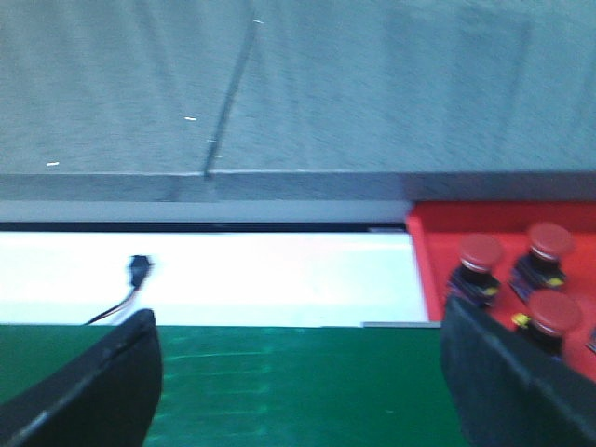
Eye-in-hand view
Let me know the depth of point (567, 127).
19.9 in, roughly.

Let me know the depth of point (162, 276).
19.6 in, roughly.

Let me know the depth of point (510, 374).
3.3 in, roughly.

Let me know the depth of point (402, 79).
24.0 in, roughly.

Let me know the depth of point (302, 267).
19.6 in, roughly.

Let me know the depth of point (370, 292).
18.4 in, roughly.

